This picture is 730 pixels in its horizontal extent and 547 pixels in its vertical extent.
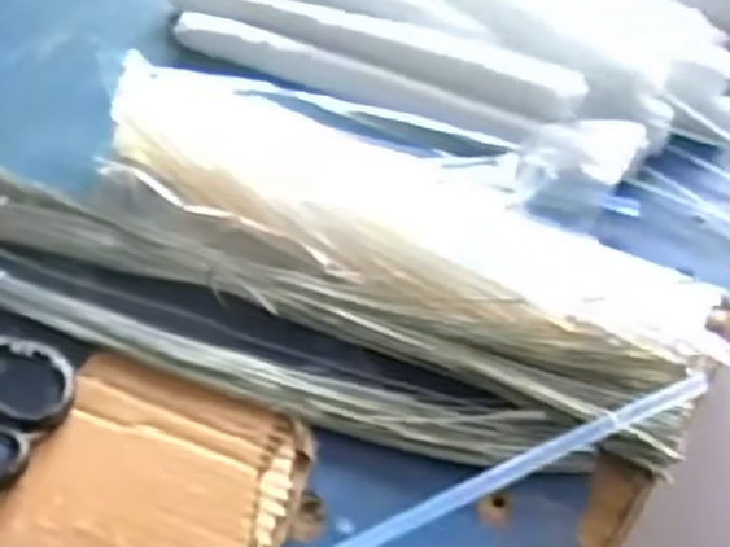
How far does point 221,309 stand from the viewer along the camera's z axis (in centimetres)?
53.7

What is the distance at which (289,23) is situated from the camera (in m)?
0.710

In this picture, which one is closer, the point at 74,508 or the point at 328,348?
the point at 74,508

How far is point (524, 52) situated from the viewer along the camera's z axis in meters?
0.664

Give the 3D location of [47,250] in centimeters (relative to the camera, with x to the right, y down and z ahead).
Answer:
(-18.6, -1.3, 56.3)

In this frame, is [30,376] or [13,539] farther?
[30,376]

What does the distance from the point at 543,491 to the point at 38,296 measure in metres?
0.289

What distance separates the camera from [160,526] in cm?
44.1

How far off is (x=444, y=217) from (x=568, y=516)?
7.35 inches

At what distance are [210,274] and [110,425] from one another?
0.341ft

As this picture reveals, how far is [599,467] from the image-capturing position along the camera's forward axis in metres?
0.474

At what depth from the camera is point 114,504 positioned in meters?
0.447

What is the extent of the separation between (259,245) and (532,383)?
0.558 feet

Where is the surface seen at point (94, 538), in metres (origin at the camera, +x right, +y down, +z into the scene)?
(-0.121, 0.118, 0.436)

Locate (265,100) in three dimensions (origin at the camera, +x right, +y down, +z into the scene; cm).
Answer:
(-6.2, -10.8, 60.5)

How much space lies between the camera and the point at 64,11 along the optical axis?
76.8cm

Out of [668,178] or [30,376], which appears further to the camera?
[668,178]

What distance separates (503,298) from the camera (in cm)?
51.9

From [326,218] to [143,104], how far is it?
16.0cm

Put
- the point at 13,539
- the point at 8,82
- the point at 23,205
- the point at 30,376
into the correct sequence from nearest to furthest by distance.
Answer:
the point at 13,539 → the point at 30,376 → the point at 23,205 → the point at 8,82

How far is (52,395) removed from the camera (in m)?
0.489

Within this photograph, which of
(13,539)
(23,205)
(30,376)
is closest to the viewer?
(13,539)

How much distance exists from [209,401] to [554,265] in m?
0.199
